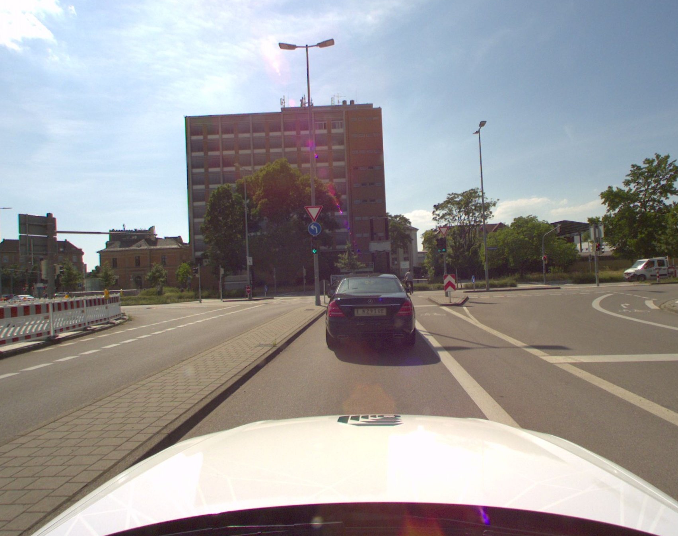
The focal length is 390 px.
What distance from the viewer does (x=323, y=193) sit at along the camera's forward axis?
60626 millimetres

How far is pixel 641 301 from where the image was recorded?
49.1ft

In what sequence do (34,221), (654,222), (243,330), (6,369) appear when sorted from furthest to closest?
(654,222) > (34,221) > (243,330) > (6,369)

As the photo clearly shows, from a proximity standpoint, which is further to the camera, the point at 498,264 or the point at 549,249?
the point at 498,264

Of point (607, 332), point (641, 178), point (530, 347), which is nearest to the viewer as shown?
point (530, 347)

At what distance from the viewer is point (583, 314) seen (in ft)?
39.8

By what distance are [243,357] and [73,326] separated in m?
8.99

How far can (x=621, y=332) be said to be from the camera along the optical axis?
865cm

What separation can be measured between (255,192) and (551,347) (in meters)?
59.3

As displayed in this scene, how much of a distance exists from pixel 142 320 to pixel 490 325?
49.9ft

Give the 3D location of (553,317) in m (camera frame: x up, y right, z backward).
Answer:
(-1.53, 6.73, -11.64)

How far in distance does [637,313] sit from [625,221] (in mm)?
42940

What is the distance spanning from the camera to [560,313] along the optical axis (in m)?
12.5

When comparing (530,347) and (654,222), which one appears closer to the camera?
(530,347)

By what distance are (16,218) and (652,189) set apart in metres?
64.7

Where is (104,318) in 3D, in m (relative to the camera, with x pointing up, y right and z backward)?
(-1.91, -8.84, -15.28)

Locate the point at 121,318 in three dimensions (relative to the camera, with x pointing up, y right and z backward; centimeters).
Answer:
(-219, -948, -1764)

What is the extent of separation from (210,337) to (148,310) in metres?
17.2

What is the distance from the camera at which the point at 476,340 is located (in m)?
8.40

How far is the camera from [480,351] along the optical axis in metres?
7.17

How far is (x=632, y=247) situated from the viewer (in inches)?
1754

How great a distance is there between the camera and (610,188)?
47.3 m

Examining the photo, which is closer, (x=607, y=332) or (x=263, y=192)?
(x=607, y=332)
